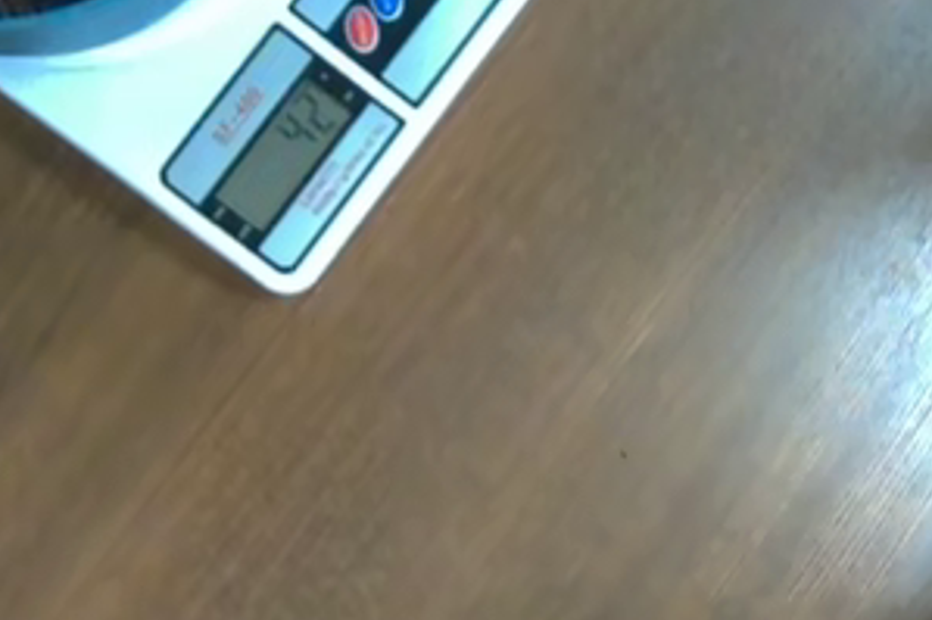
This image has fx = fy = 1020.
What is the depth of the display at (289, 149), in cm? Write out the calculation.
Physical size ~ 5.2 cm
Endpoints: (238, 216), (331, 95)
Size in pixels = sqrt((331 - 238)**2 + (216 - 95)**2) = 153 px
Distance from the camera = focal length * physical size / size in pixels = 1020 * 5.2 / 153 = 34.7 cm
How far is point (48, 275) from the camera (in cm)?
35.6
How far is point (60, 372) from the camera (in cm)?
35.4
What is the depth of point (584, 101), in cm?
37.0
